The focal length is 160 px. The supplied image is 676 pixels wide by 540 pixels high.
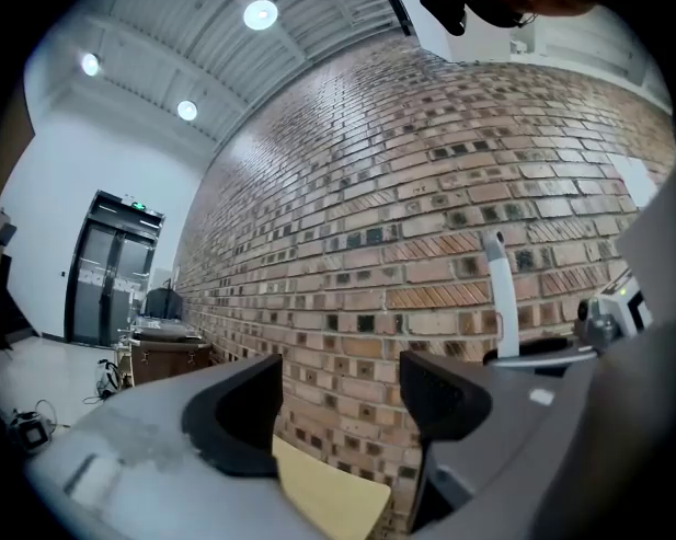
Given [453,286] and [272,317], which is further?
[272,317]

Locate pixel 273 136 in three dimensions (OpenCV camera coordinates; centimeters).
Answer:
(-55.5, -114.8, 113.9)

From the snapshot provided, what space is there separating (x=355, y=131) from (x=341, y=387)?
95.9cm

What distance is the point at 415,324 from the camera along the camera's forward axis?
0.35 meters

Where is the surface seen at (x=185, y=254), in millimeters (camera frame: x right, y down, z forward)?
(-2381, -242, 2049)

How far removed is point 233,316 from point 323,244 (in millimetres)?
640

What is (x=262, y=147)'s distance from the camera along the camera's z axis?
3.916 ft

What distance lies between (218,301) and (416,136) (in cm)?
131.8

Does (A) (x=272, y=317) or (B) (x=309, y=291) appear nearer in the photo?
(B) (x=309, y=291)

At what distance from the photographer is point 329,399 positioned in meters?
0.41

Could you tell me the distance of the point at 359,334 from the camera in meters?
0.41

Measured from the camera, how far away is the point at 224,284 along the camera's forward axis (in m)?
0.92

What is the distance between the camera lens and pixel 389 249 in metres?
0.42

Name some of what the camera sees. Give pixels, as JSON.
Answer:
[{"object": "handle", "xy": [497, 297]}]

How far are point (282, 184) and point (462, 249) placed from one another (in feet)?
2.79

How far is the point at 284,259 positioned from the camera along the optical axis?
63.7cm

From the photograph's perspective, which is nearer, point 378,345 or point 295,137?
point 378,345

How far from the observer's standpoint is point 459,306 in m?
0.31
